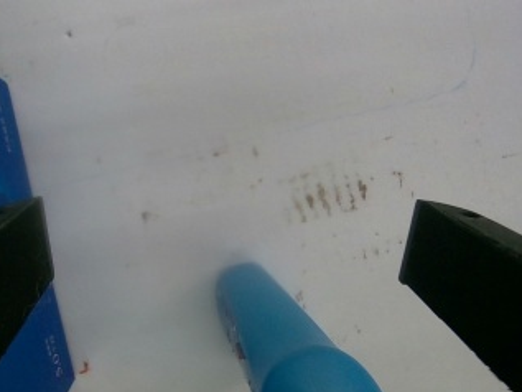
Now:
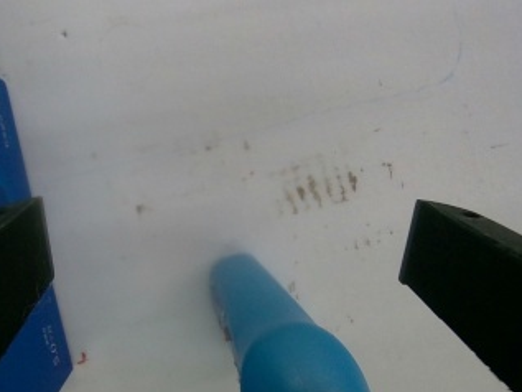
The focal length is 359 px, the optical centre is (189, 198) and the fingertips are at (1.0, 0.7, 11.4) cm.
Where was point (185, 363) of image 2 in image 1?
[190, 373]
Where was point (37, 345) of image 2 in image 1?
[39, 356]
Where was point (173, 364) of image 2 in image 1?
[178, 375]
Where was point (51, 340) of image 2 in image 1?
[54, 350]
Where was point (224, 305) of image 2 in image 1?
[235, 319]
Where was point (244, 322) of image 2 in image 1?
[260, 340]
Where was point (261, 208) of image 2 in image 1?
[269, 216]
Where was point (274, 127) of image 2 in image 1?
[283, 133]
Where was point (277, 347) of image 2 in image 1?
[299, 373]
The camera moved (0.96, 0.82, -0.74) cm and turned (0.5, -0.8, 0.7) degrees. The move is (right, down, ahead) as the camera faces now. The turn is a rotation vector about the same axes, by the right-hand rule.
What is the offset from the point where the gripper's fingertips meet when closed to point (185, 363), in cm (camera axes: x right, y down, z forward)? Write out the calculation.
Match in image 1: (190, 373)
Lens distortion: small
Without the rotation = (190, 373) rotated by (-0.5, 0.8, -0.7) degrees = (197, 377)
Disparity in y = 377 - 363 = 14 px
Pixels from centre = 377 - 198 = 179 px
Depth = (focal length * move down - pixels from centre * move ahead) / disparity = (359 * 0.82 - 179 * (-0.74)) / 14 = (294.38 - (-132.46)) / 14 = 426.84 / 14 = 30.5 cm
Right of the camera = (x - centre x) * depth / focal length = (185 - 189) * 30.5 / 359 = -0.3 cm
Down from the camera = (y - centre y) * depth / focal length = (363 - 198) * 30.5 / 359 = 14.0 cm
From the fingertips = (right, down, depth) - fingertips = (-0.3, 14.0, 30.5) - (1.0, 0.7, 11.4) = (-1.3, 13.3, 19.1) cm
Between the fingers? no
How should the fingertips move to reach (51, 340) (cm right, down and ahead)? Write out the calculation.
Match in image 1: (54, 350)
Lens distortion: small
Without the rotation = (54, 350) rotated by (-0.5, 0.8, -0.7) degrees = (61, 355)
Disparity in y = 355 - 340 = 15 px
Pixels from centre = 355 - 198 = 157 px
Depth = (focal length * move down - pixels from centre * move ahead) / disparity = (359 * 0.82 - 157 * (-0.74)) / 15 = (294.38 - (-116.18)) / 15 = 410.56 / 15 = 27.4 cm
Right of the camera = (x - centre x) * depth / focal length = (51 - 189) * 27.4 / 359 = -10.5 cm
Down from the camera = (y - centre y) * depth / focal length = (340 - 198) * 27.4 / 359 = 10.8 cm
From the fingertips = (right, down, depth) - fingertips = (-10.5, 10.8, 27.4) - (1.0, 0.7, 11.4) = (-11.5, 10.1, 16.0) cm
Between the fingers? no
